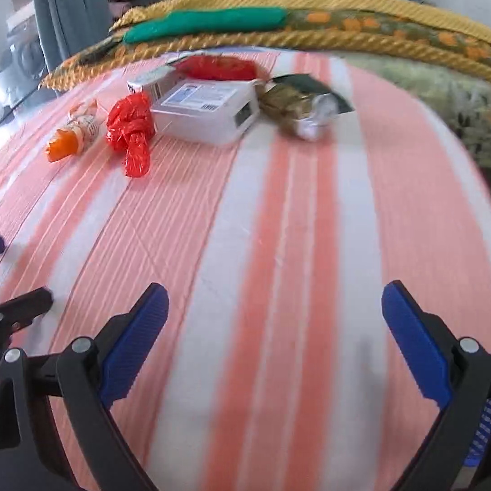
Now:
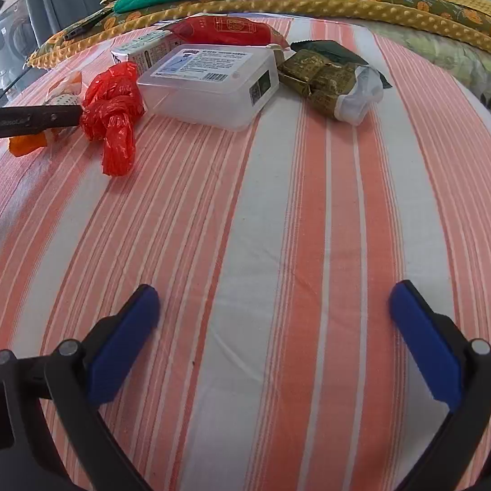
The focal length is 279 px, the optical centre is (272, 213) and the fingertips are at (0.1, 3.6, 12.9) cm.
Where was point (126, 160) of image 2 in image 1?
[144, 166]
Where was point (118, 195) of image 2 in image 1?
[135, 193]
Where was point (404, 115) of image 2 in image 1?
[358, 133]
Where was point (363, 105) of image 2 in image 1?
[320, 126]
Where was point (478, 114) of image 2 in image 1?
[431, 128]
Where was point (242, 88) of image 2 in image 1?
[229, 116]
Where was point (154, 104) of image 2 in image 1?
[163, 127]
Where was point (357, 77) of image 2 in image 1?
[316, 105]
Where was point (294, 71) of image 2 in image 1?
[271, 101]
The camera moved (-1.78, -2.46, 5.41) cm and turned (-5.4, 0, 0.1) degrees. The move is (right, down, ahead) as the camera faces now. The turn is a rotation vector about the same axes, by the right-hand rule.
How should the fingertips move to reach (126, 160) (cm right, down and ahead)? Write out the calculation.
In image 1: (144, 166)
Lens distortion: large, but it has little effect on this depth
Without the rotation = (144, 166) rotated by (5.4, 0, -0.1) degrees = (141, 139)
Shift in y = 139 - 160 = -21 px
Pixels from centre = 139 - 213 = -74 px
Depth = (focal length * move down - pixels from centre * move ahead) / shift = (279 * (-2.46) - (-74) * 5.41) / (-21) = (-686.34 - (-400.34)) / (-21) = -286 / (-21) = 13.6 cm
Right of the camera: about -8.0 cm
Down from the camera: about -2.9 cm
Offset = (right, down, depth) - fingertips = (-8.0, -2.9, 13.6) - (0.1, 3.6, 12.9) = (-8.1, -6.5, 0.7) cm
Between the fingers? no
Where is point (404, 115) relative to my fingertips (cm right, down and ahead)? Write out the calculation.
In image 1: (358, 133)
Lens distortion: too large to triangulate
Estimated depth: about 18.4 cm
Right of the camera: about 9.9 cm
Down from the camera: about -7.4 cm
Offset = (right, down, depth) - fingertips = (9.9, -7.4, 18.4) - (0.1, 3.6, 12.9) = (9.8, -11.0, 5.5) cm
Between the fingers? no
